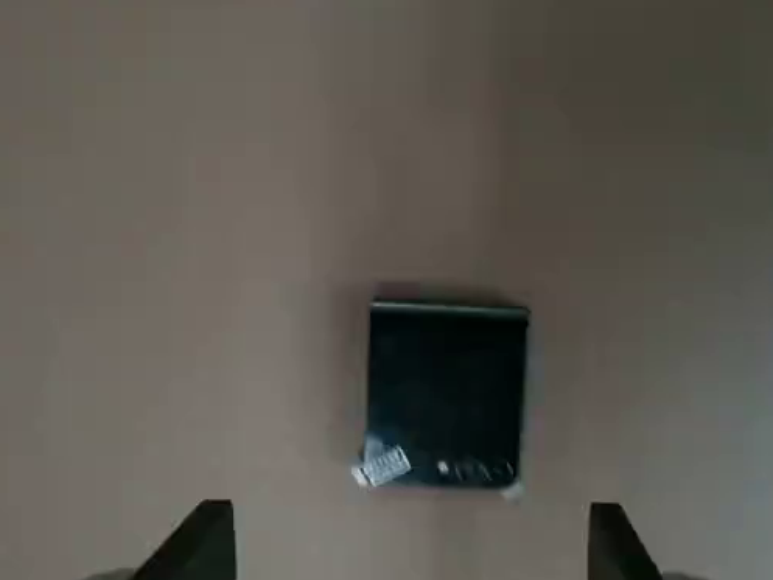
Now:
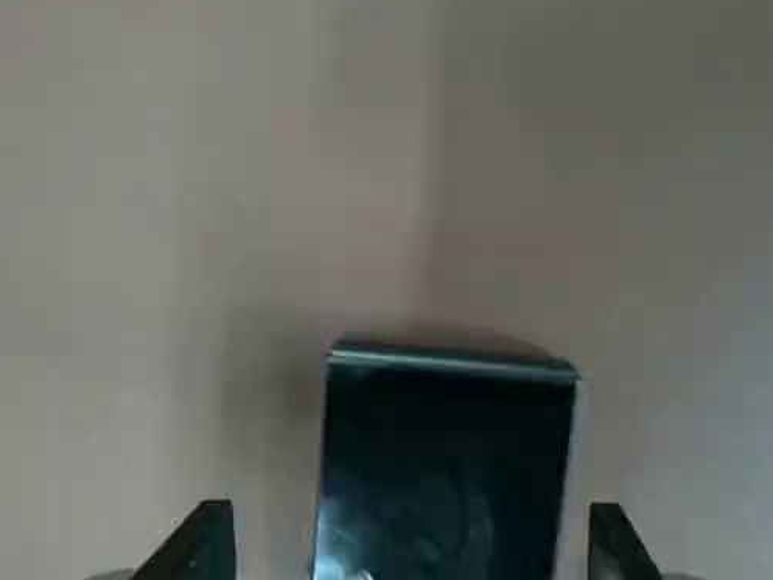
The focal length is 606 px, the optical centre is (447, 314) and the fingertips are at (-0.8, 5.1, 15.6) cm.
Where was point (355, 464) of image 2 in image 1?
[390, 376]
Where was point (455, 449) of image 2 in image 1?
[454, 364]
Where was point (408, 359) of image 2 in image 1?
[422, 306]
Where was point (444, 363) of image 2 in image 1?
[444, 308]
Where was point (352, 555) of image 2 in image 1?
[389, 436]
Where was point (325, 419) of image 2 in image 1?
[369, 347]
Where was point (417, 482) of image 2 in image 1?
[431, 387]
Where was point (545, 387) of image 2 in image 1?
[508, 323]
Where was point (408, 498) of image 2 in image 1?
[425, 398]
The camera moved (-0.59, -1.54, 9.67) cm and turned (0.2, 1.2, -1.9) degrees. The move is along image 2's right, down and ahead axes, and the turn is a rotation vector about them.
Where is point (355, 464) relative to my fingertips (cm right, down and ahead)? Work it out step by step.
Match in image 1: (390, 376)
Lens distortion: small
Corrected for the turn = (390, 376) rotated by (-0.2, -1.2, 1.9) degrees = (375, 376)
Parallax in y = 376 − 464 = -88 px
Pixels from centre = 376 − 314 = 62 px
Depth = (focal length × move down − pixels from centre × move ahead) / parallax = (606 × (-1.54) − 62 × 9.67) / (-88) = (-933.24 − 599.54) / (-88) = -1532.78 / (-88) = 17.4 cm
Right of the camera = (x − centre x) × depth / focal length = (355 − 447) × 17.4 / 606 = -2.6 cm
Down from the camera = (y − centre y) × depth / focal length = (464 − 314) × 17.4 / 606 = 4.3 cm
Offset = (right, down, depth) − fingertips = (-2.6, 4.3, 17.4) − (-0.8, 5.1, 15.6) = (-1.8, -0.8, 1.8) cm
Between the fingers? no
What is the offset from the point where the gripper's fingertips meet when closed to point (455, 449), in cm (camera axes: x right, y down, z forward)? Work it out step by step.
Match in image 1: (454, 364)
Lens distortion: small
Corrected for the turn = (454, 364) rotated by (-0.2, -1.2, 1.9) degrees = (440, 366)
Parallax in y = 366 − 449 = -83 px
Pixels from centre = 366 − 314 = 52 px
Depth = (focal length × move down − pixels from centre × move ahead) / parallax = (606 × (-1.54) − 52 × 9.67) / (-83) = (-933.24 − 502.84) / (-83) = -1436.08 / (-83) = 17.3 cm
Right of the camera = (x − centre x) × depth / focal length = (455 − 447) × 17.3 / 606 = 0.2 cm
Down from the camera = (y − centre y) × depth / focal length = (449 − 314) × 17.3 / 606 = 3.9 cm
Offset = (right, down, depth) − fingertips = (0.2, 3.9, 17.3) − (-0.8, 5.1, 15.6) = (1.0, -1.2, 1.7) cm
Between the fingers? no
